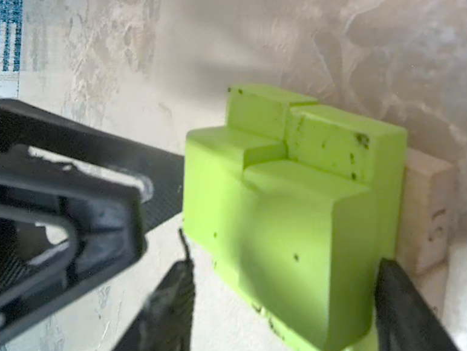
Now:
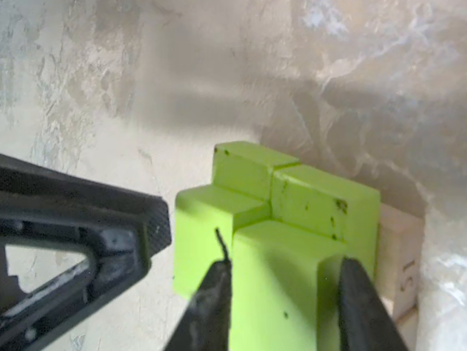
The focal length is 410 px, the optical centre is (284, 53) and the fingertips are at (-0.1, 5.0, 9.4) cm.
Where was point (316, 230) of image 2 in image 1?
[333, 169]
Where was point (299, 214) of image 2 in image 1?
[315, 153]
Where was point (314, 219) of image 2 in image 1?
[331, 157]
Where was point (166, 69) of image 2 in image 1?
[185, 19]
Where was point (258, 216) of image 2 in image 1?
[272, 155]
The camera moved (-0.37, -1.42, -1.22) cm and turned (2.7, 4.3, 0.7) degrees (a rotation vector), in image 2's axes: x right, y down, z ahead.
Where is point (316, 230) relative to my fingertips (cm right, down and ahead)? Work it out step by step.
Same point in image 1: (333, 169)
Lens distortion: small, but non-square pixels can throw off triangulation
Depth by eye ~ 11.2 cm
Right of the camera ~ 0.9 cm
Down from the camera ~ 4.5 cm
Offset = (right, down, depth) - fingertips = (0.9, 4.5, 11.2) - (-0.1, 5.0, 9.4) = (1.0, -0.5, 1.8) cm
Between the fingers? no
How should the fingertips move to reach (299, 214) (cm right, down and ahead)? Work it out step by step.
Same point in image 1: (315, 153)
Lens distortion: small, but non-square pixels can throw off triangulation
Depth by eye ~ 11.6 cm
Right of the camera ~ 0.4 cm
Down from the camera ~ 4.3 cm
Offset = (right, down, depth) - fingertips = (0.4, 4.3, 11.6) - (-0.1, 5.0, 9.4) = (0.5, -0.7, 2.2) cm
Between the fingers? no
